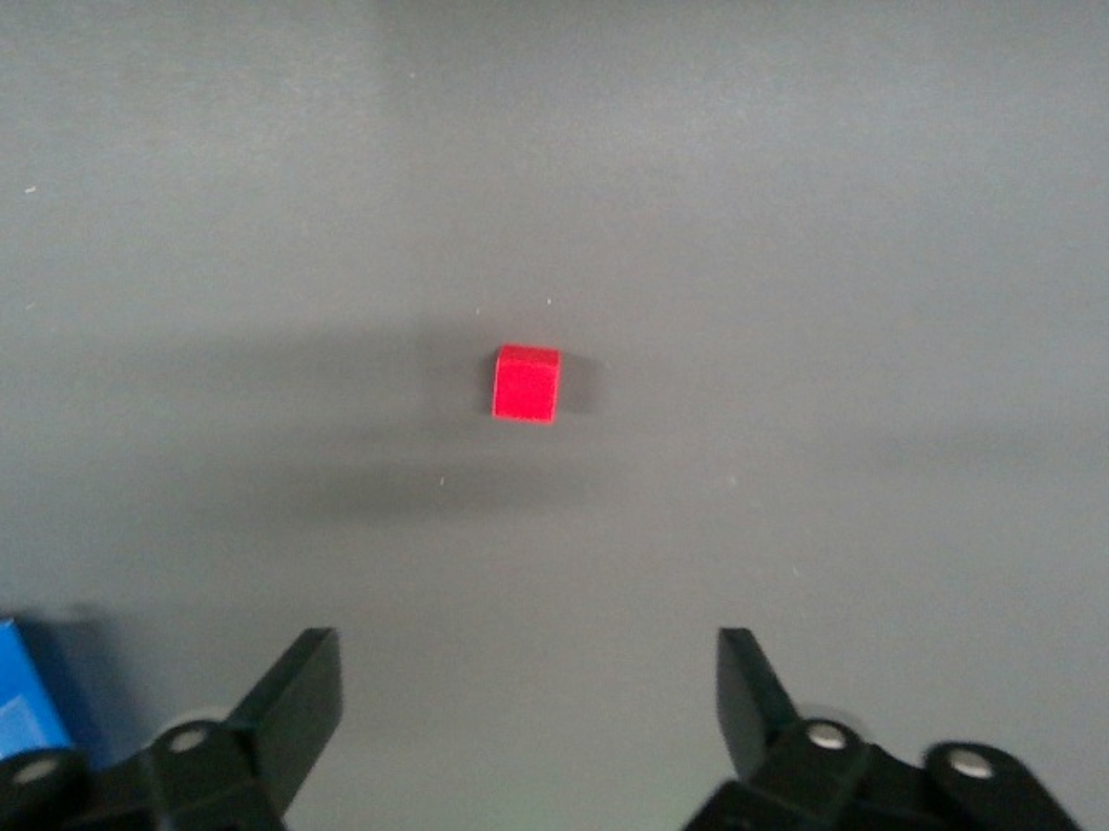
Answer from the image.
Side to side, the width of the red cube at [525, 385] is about 3.6 centimeters.
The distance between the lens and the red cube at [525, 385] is 38.8 centimeters.
